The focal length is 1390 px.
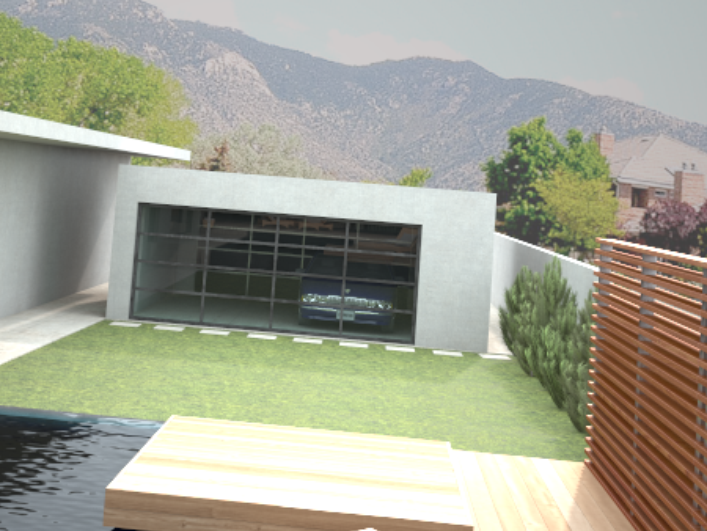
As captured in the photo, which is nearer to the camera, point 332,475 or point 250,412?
point 332,475

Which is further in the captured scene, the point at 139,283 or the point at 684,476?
the point at 139,283

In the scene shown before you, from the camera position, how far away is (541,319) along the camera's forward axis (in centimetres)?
2043

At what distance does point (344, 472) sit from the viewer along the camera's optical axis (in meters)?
8.90

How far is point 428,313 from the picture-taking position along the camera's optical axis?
2511cm

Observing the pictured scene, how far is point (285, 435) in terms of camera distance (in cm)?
994

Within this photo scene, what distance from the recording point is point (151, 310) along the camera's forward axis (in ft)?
83.1

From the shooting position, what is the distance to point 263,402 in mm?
16998

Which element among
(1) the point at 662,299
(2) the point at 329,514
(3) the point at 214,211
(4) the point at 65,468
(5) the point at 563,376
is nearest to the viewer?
(2) the point at 329,514

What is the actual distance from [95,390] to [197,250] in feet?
28.6

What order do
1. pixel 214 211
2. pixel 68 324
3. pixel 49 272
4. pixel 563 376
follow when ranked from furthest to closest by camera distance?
pixel 49 272 → pixel 214 211 → pixel 68 324 → pixel 563 376

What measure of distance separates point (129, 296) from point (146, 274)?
0.50m

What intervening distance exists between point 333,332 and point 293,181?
2767mm

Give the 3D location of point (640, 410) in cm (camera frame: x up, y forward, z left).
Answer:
(-90, 934, -182)

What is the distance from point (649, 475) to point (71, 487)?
3582 mm

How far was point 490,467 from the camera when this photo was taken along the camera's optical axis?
1084 centimetres

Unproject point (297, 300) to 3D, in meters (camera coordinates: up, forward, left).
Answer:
(-0.61, 25.28, 1.01)

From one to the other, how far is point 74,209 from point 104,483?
2015cm

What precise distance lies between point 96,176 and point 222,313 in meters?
6.83

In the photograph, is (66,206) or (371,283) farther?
(66,206)

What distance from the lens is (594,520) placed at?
9388 mm

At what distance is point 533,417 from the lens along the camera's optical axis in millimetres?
17901

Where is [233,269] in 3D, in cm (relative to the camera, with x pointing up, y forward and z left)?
(-6, 2525, 217)
